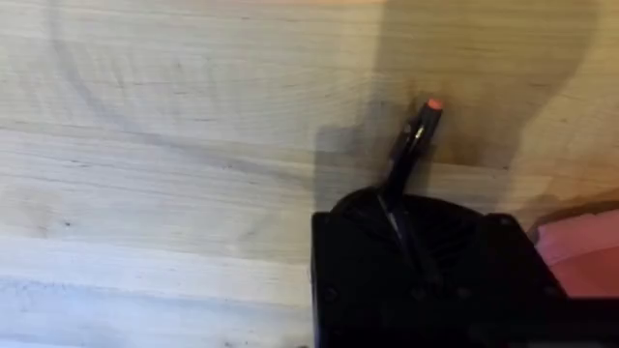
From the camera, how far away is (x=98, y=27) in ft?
0.54

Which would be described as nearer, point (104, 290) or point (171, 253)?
point (171, 253)

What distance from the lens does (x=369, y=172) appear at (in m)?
0.20

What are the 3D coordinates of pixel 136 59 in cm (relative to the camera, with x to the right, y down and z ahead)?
(-8.2, -5.7, 17.1)

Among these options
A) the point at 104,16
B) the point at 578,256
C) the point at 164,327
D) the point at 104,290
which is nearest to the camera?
the point at 104,16

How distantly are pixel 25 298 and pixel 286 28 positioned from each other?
11.63 inches

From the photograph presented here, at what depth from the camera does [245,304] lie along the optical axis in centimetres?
26.8

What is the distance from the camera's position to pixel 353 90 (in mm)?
173

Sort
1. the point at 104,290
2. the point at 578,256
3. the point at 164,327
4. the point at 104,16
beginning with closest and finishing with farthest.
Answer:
the point at 104,16, the point at 578,256, the point at 104,290, the point at 164,327

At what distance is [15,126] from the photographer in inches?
7.68

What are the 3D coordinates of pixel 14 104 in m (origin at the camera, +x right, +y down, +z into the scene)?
(-0.156, -0.039, 0.188)

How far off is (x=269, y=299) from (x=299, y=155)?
0.413 ft

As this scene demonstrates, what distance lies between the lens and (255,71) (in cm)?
17.1

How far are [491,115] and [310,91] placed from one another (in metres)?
0.09

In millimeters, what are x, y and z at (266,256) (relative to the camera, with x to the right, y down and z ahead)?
(-27, 53, 238)

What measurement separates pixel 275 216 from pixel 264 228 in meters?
0.01

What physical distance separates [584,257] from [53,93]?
0.29 meters

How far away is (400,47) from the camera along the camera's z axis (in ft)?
0.53

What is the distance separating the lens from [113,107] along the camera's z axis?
186 millimetres

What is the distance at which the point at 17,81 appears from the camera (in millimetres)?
181

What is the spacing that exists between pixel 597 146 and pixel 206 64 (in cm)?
20.3

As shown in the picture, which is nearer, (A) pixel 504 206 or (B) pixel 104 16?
(B) pixel 104 16
